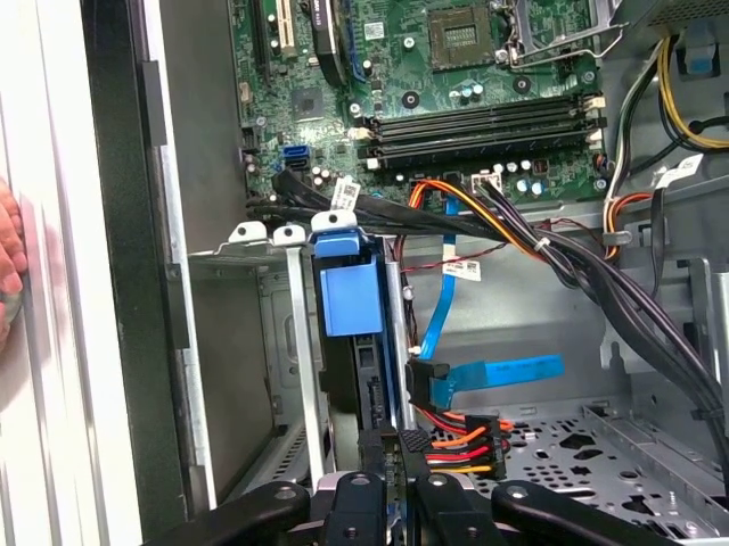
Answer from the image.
Query: Depth to the point at (27, 234), please. Tell me briefly.
Result: Depth: 354 mm.
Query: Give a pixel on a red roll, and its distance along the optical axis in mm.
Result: I can't answer that: there isn't a red roll in the photo.
Query: At which pixel can you see a black plug, and how far away, in mm?
Result: (496, 447), 177 mm
